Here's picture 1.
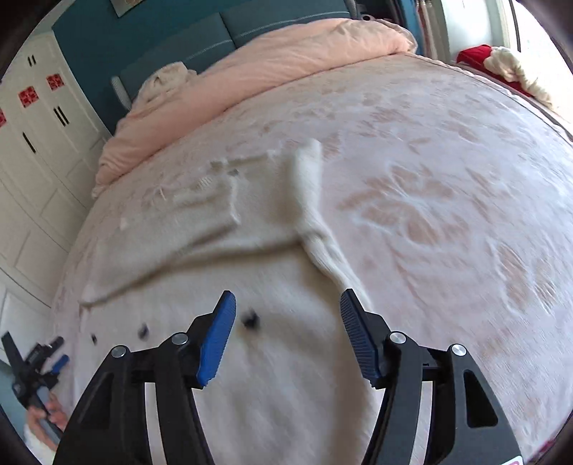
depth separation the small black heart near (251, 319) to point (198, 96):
18.2 in.
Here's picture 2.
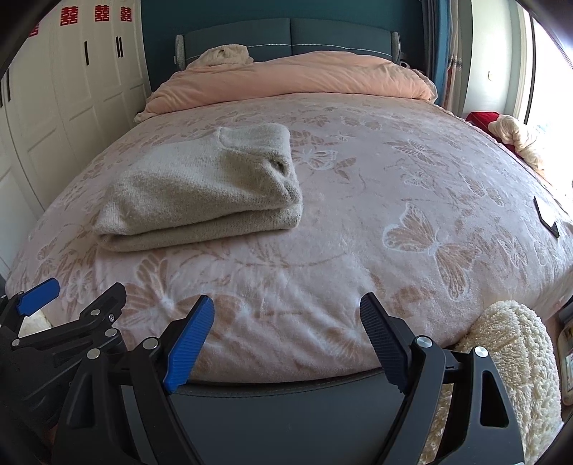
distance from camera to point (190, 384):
6.3 in.
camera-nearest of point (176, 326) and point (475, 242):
Point (176, 326).
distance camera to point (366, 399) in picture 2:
5.7 in.
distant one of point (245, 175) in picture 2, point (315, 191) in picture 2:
Point (315, 191) in picture 2.
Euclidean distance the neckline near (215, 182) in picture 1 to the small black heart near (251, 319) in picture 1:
10.1 in.
